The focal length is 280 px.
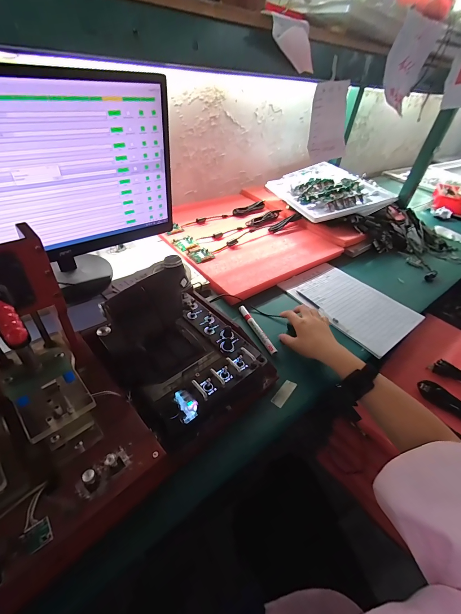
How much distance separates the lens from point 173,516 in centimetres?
63.1

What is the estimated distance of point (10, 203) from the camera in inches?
18.37

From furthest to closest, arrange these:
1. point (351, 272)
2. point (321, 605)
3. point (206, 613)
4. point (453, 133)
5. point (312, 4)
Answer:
point (453, 133)
point (351, 272)
point (206, 613)
point (312, 4)
point (321, 605)

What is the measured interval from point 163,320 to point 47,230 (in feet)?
0.983

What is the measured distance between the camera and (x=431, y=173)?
1.787m

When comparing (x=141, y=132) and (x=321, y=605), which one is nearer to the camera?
(x=321, y=605)

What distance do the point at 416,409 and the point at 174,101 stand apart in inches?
35.66

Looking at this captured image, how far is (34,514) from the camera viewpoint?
0.267 metres

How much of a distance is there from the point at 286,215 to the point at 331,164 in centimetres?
40.5

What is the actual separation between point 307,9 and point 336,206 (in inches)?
18.89

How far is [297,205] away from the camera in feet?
2.873

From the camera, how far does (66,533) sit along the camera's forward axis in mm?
262

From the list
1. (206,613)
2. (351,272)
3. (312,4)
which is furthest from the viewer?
(351,272)

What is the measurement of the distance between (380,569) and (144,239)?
3.003 ft

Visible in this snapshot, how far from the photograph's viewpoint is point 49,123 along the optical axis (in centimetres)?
44.0

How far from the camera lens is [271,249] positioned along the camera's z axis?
788 millimetres

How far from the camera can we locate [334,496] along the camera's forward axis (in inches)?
23.57

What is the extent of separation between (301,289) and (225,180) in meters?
0.554

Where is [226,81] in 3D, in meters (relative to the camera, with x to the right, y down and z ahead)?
(-0.012, -0.657, 0.806)

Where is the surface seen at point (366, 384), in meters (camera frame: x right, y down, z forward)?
(0.210, 0.119, 0.427)

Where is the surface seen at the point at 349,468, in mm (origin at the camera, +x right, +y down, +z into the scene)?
(242, 330, 562)

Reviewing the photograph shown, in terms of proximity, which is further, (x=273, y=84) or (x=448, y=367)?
(x=273, y=84)

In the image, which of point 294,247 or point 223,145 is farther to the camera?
point 223,145
